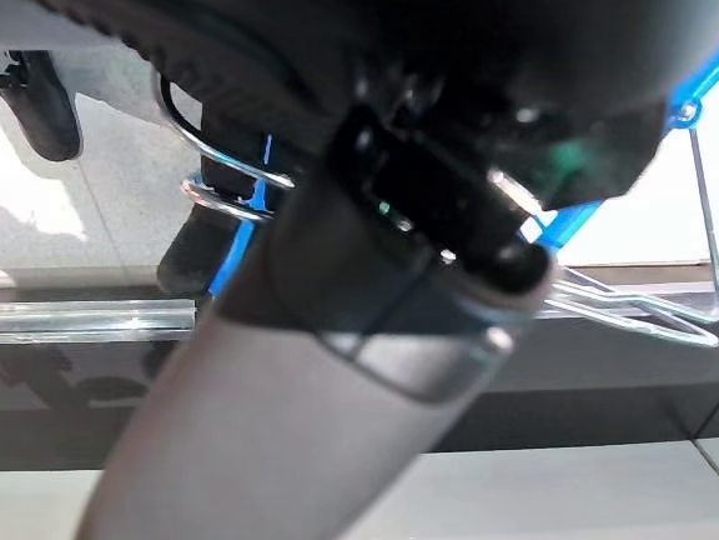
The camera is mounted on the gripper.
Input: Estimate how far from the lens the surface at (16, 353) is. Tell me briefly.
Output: Along the camera's viewing axis, the surface at (16, 353) is 413 millimetres out.
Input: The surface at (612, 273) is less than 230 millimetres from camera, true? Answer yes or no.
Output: No
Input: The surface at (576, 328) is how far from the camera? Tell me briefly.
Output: Measured from the camera, the surface at (576, 328) is 401 millimetres away.
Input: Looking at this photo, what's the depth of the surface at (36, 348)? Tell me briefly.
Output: The surface at (36, 348) lies at roughly 409 millimetres from the camera.
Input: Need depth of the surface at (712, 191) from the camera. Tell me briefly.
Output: The z-distance from the camera to the surface at (712, 191) is 433 millimetres.
